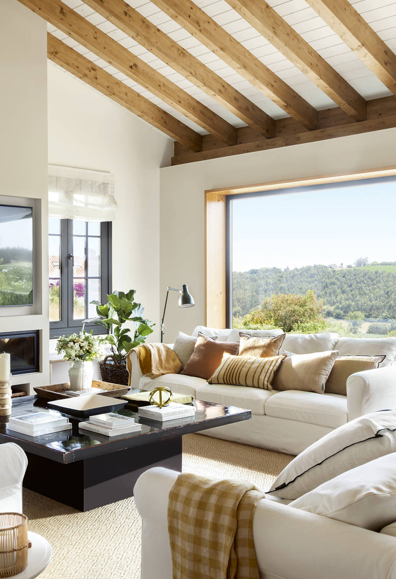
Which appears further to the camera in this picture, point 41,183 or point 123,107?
point 123,107

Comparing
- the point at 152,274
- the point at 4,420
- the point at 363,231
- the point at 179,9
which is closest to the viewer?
the point at 4,420

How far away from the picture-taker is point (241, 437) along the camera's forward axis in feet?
14.7

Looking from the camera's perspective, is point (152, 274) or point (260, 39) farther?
point (152, 274)

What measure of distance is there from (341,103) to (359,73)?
281mm

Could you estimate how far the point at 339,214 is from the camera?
5969mm

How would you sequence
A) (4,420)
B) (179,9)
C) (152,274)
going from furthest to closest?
(152,274) > (179,9) > (4,420)

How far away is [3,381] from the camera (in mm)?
3489

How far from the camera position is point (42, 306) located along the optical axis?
205 inches

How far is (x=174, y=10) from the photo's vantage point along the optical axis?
15.1 feet

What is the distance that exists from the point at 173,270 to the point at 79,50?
8.27 feet

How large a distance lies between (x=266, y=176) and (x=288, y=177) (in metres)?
0.27

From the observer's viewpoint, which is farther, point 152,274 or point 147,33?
point 152,274

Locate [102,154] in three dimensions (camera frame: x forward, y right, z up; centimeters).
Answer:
(642, -102, 143)

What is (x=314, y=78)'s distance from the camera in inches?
197

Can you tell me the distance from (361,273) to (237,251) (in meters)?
1.53

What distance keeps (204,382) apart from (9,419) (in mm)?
1889

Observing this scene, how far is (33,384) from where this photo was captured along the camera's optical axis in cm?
518

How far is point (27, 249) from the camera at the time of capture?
5142 mm

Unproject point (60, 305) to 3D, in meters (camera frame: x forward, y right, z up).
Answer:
(6.14, -1.39, -0.16)

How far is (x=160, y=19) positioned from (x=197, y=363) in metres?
2.87

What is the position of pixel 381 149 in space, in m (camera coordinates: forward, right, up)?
(5.23, 1.56, 1.20)

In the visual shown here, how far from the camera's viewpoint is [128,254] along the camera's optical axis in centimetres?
671
